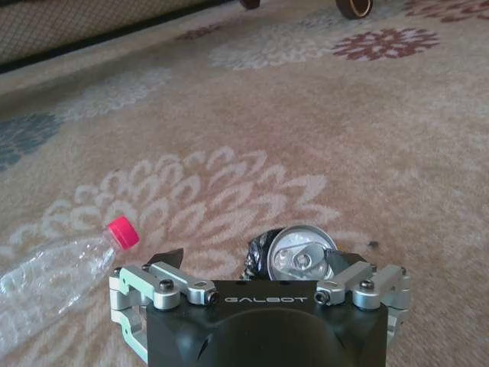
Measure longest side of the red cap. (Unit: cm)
3.1
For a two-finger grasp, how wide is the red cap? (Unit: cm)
2.0
